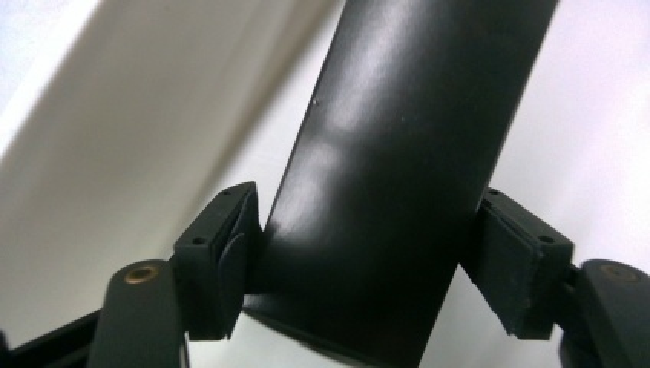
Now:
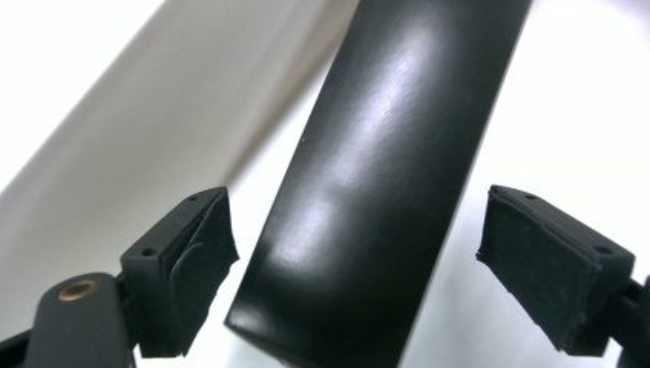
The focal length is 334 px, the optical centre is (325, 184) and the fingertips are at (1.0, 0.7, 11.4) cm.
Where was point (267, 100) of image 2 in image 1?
[264, 64]
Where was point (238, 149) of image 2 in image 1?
[235, 123]
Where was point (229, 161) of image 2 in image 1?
[226, 136]
